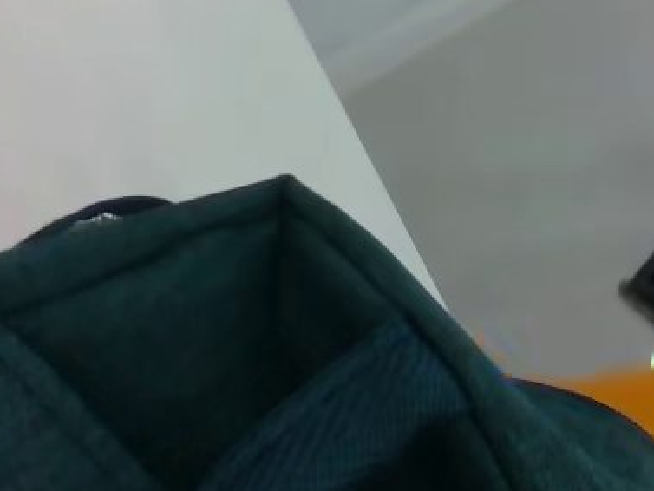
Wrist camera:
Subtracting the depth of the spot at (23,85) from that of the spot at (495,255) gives 1.2 meters.
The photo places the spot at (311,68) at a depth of 0.8 meters.
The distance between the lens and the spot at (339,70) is 1.4 meters.
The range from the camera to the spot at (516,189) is 1.6 meters.
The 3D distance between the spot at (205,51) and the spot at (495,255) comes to 1.1 meters.
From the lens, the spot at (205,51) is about 0.7 meters away.
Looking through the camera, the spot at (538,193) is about 1.6 meters away.
